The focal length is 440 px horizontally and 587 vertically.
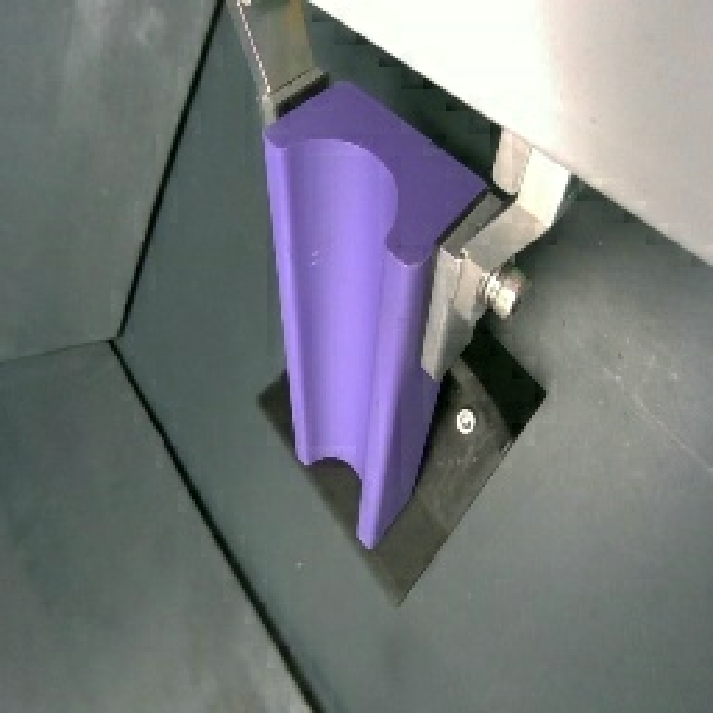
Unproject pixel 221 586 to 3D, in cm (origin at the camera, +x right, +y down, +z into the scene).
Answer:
(-9.6, 13.1, 32.8)

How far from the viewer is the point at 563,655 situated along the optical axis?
21.6 cm

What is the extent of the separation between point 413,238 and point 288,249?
6.0cm

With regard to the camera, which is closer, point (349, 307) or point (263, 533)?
point (349, 307)

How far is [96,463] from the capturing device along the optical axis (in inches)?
14.37

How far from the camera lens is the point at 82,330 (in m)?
0.391

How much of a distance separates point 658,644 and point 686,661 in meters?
0.010

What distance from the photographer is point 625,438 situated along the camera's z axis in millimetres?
195

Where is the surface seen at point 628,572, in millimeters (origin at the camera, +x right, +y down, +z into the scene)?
(129, 75, 198)

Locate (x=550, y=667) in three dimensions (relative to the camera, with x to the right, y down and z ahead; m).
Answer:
(0.103, 0.119, 0.220)

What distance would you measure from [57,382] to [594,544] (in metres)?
0.430

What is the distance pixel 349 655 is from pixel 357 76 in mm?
275

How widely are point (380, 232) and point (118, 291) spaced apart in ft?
1.020

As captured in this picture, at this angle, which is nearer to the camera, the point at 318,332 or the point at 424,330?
the point at 424,330

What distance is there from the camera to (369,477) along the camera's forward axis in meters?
0.183

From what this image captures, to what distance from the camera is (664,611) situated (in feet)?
0.629

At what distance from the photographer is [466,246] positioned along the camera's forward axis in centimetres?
10.8

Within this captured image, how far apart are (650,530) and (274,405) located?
19.6 centimetres

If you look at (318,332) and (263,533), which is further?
(263,533)

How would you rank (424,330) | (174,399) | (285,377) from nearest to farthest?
(424,330)
(285,377)
(174,399)

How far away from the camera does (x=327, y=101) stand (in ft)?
0.478

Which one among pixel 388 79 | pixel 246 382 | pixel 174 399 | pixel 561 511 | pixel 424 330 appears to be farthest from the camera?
pixel 174 399

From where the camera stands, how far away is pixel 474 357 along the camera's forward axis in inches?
7.24
